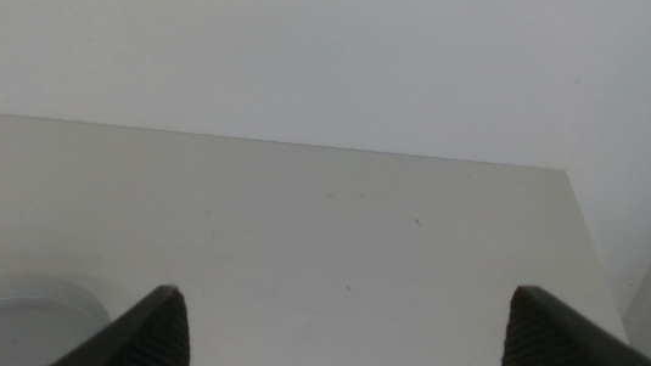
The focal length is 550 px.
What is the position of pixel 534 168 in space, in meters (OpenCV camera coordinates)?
(0.240, -0.017, 0.634)

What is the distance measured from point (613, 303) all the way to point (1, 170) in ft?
2.04

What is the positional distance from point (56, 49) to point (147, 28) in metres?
0.12

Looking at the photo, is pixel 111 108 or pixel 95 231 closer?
pixel 95 231

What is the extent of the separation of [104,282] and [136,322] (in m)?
0.42

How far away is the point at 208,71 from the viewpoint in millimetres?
627

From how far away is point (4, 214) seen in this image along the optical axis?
54.3cm

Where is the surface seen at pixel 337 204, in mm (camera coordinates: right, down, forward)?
(13, 23, 572)

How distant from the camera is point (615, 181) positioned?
649 millimetres

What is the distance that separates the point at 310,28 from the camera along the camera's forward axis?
57.9 centimetres

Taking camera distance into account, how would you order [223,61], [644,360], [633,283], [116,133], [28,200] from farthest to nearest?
[633,283], [116,133], [223,61], [28,200], [644,360]

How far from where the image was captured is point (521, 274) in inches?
19.76

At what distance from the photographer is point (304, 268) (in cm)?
49.9

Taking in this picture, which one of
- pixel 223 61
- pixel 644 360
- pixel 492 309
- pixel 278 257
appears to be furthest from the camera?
pixel 223 61

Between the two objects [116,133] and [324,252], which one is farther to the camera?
[116,133]

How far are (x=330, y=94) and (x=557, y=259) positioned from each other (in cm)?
29.1

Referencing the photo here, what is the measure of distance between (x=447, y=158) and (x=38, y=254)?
0.44m

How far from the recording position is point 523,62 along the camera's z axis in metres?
0.58

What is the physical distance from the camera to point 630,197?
2.169 ft

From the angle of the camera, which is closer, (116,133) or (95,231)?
(95,231)

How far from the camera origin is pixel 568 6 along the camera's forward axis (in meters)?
0.54

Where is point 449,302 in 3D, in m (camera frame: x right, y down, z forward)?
(0.105, 0.101, 0.471)

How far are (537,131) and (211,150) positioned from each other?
372 millimetres
